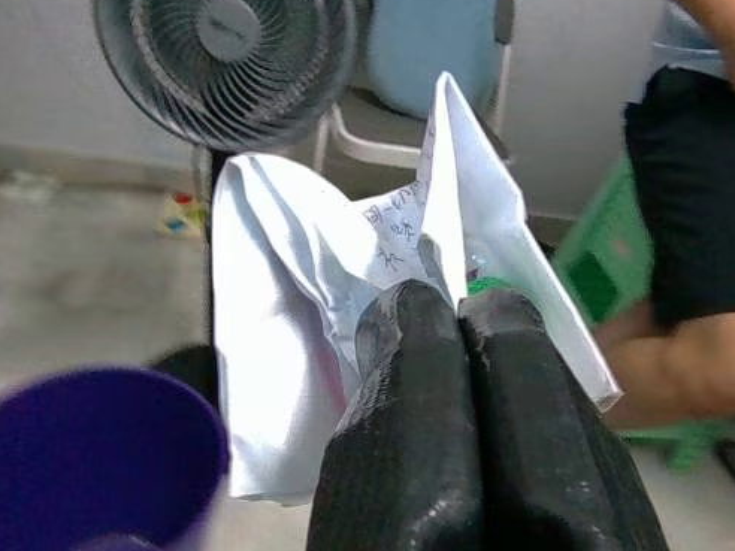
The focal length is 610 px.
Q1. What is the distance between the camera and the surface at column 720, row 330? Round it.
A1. 65 centimetres.

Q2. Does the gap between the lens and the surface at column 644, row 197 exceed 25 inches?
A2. Yes.

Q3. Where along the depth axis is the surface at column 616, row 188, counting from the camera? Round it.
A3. 102 centimetres.

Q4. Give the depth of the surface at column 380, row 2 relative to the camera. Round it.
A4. 123 centimetres.

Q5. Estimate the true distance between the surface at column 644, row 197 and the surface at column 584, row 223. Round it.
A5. 27 centimetres.

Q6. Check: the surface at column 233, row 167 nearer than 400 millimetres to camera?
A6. Yes.

